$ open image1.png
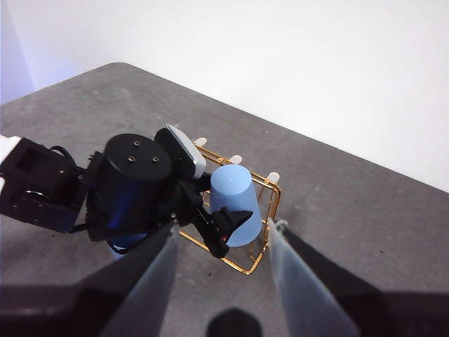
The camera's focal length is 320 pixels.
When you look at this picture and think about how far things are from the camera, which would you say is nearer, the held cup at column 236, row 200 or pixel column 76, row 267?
the held cup at column 236, row 200
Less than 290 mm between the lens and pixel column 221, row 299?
no
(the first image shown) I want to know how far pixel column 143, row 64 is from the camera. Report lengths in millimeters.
~1086 mm
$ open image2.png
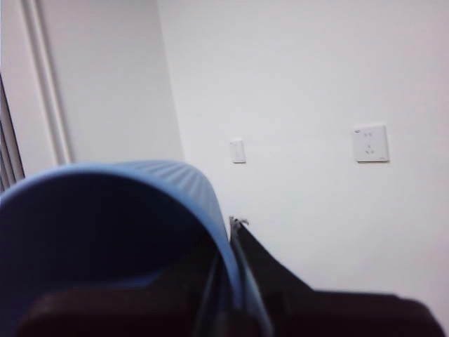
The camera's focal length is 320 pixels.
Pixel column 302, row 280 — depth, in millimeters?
~1054 mm
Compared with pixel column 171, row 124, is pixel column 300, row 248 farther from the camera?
no
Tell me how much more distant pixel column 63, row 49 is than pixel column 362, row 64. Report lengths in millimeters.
~377 mm
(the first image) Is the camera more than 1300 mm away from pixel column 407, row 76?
no
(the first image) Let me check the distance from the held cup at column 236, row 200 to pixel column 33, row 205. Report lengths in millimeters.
~191 mm
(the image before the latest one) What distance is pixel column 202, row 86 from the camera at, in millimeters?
~1014 mm
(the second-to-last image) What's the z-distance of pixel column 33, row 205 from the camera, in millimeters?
~290 mm
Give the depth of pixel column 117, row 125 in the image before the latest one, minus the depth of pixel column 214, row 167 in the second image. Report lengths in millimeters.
-433 mm
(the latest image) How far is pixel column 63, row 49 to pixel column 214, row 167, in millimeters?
~719 mm
